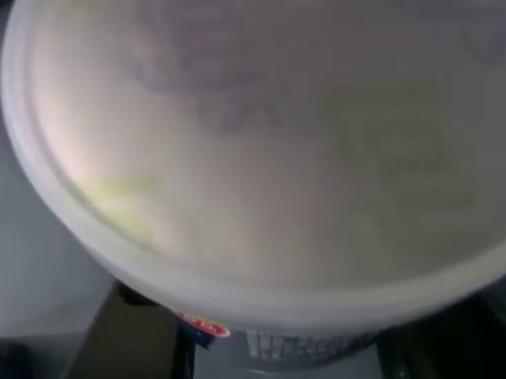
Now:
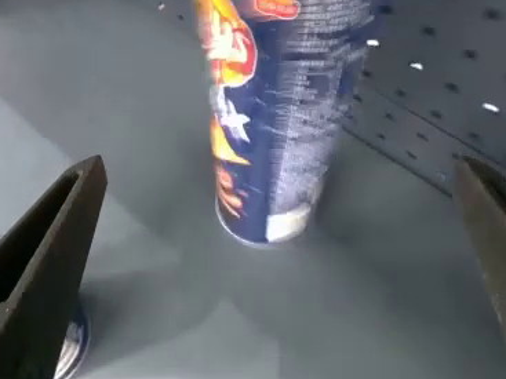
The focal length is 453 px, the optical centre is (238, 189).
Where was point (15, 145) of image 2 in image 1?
out of view
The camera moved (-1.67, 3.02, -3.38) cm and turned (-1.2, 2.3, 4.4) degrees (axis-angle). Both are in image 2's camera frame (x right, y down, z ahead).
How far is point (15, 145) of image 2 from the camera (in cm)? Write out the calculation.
Match in image 1: out of view, so can't triangulate
Depth ≈ 34.2 cm
